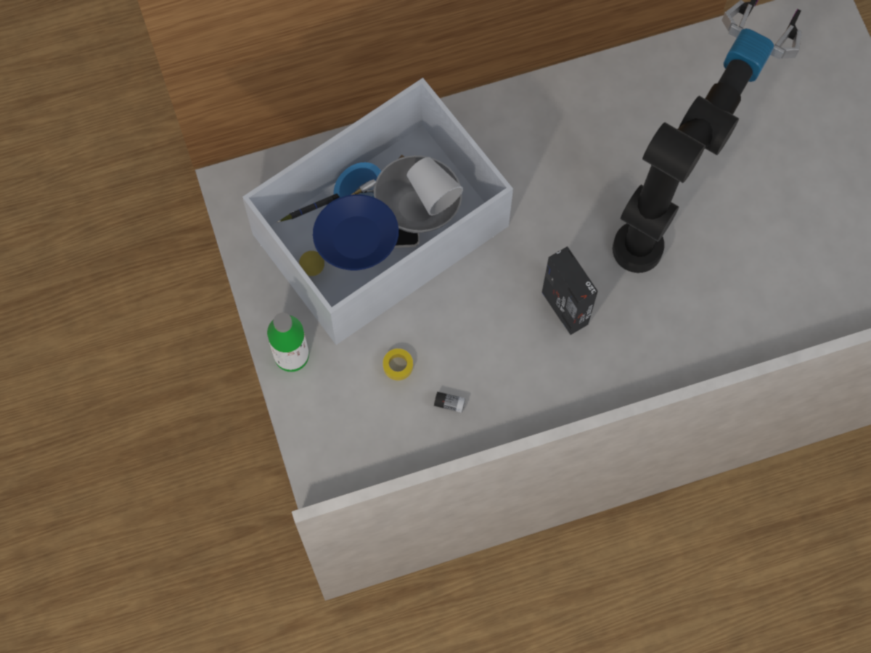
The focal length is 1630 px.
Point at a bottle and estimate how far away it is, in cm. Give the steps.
Position in the image: (288, 342)
Opposite edges: (270, 346), (305, 337)
Span in the image = sqrt((305 - 270)^2 + (346 - 337)^2) = 36 px
Physical span ≈ 5.9 cm
Distance from the camera = focal length * physical span / span in the image = 1630 * 5.9 / 36 = 267.1 cm
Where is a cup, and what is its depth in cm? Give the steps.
Position in the image: (433, 186)
Opposite edges: (420, 197), (445, 172)
Span in the image = sqrt((445 - 420)^2 + (197 - 172)^2) = 35 px
Physical span ≈ 6.2 cm
Distance from the camera = focal length * physical span / span in the image = 1630 * 6.2 / 35 = 288.7 cm
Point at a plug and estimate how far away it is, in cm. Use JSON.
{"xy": [365, 186], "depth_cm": 282.0}
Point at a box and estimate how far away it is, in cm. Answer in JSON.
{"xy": [569, 290], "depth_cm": 271.6}
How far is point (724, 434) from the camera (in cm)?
311.7
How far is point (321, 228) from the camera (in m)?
2.79
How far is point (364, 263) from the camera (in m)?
2.76
